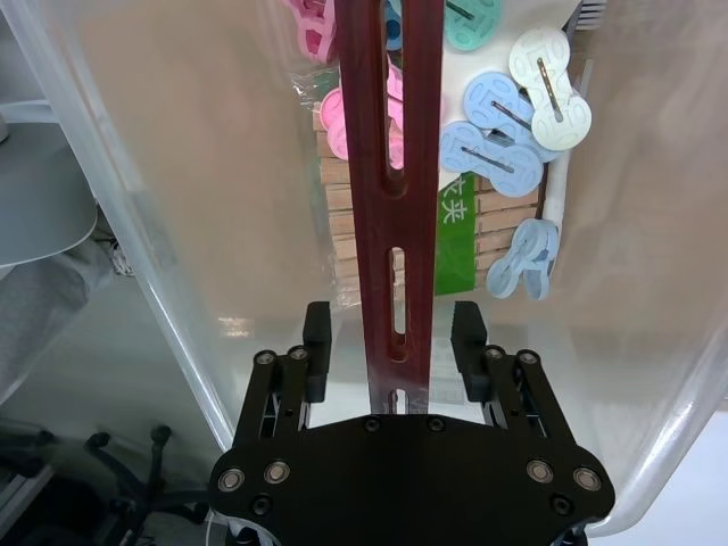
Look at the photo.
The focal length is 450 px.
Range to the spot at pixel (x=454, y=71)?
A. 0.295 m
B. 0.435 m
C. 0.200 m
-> C
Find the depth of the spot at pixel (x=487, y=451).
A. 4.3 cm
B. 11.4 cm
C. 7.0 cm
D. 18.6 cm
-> B
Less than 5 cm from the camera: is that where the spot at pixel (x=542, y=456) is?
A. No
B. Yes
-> A
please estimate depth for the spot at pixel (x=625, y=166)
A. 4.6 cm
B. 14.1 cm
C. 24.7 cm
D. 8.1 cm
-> C
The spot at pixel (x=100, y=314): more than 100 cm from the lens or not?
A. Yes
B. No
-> A
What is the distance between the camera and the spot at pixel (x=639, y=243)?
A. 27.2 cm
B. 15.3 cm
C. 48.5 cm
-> A
